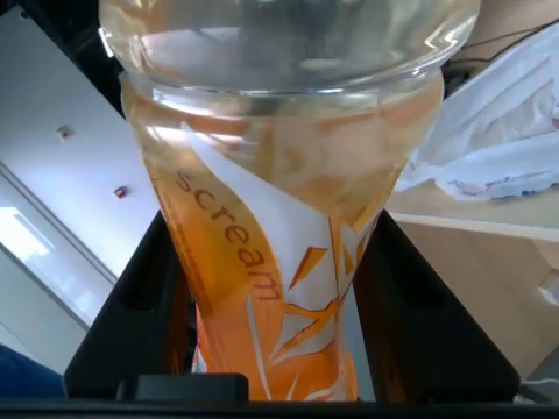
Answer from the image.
**Question:** Quick sanity check: the surface at <530, 78> more than 1 m out from the camera? True or false?
**Answer:** false

**Question:** Estimate how far the surface at <503, 284> lies from the surface at <530, 78> in the physical scene.
**Answer:** The distance is about 0.90 m.

**Question:** How much farther from the viewer is the surface at <18, 313> than the surface at <474, 218>?
**Answer:** by 1.74 m

**Question:** Depth reading at the surface at <532, 270>?
**Answer:** About 1.32 m from the camera.

**Question:** The surface at <75, 169> and the surface at <447, 315>: which one is nearer to the camera?
**Answer:** The surface at <447, 315> is closer to the camera.

